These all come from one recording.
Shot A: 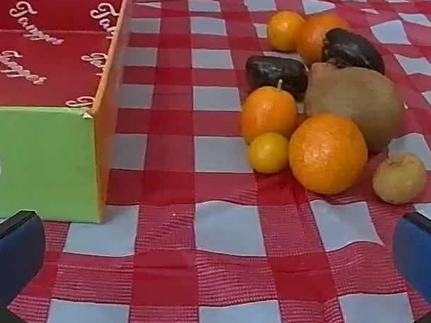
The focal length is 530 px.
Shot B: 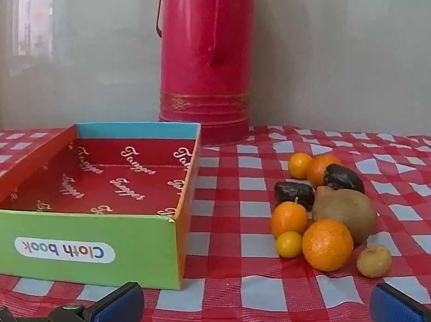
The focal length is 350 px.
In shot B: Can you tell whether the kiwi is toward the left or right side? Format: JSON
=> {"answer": "right"}
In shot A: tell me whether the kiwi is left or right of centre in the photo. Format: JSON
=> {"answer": "right"}
